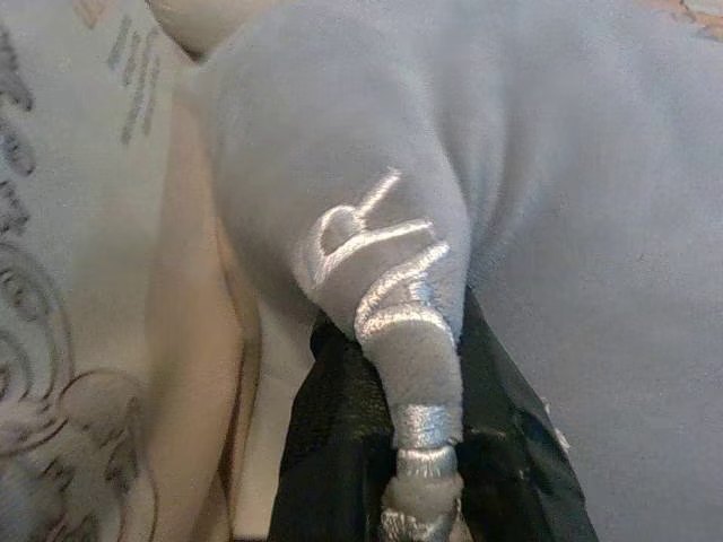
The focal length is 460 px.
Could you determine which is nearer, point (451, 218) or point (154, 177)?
point (451, 218)

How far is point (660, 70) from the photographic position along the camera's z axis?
0.387 feet

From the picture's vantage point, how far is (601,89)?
0.114 m

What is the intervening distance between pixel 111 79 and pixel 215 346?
0.247m

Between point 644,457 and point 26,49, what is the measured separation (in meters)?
0.342

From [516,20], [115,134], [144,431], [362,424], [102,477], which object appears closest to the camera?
[362,424]

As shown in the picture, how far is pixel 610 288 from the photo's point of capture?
101 mm

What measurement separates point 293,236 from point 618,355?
0.224 ft

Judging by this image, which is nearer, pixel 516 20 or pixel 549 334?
pixel 549 334

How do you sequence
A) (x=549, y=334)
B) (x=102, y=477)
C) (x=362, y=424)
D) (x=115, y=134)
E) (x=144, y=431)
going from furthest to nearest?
(x=115, y=134), (x=144, y=431), (x=102, y=477), (x=549, y=334), (x=362, y=424)

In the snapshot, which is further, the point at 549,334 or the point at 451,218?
the point at 549,334

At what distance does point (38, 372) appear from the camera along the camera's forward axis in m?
0.162

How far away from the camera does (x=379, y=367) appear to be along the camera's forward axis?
0.207ft

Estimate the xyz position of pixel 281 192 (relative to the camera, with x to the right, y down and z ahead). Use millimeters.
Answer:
(-17, -17, 96)

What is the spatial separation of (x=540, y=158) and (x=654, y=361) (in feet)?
0.177

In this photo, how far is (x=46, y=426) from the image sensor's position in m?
0.155

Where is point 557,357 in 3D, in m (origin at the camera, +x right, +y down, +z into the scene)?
(0.041, 0.017, 0.098)

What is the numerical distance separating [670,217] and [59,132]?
29.0cm

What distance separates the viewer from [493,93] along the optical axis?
117 millimetres

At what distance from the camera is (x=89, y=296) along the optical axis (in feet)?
0.709

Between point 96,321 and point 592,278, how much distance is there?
20.7 centimetres

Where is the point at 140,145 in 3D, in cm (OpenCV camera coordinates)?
(-18.6, -10.9, 38.6)

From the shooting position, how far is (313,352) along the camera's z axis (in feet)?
0.237
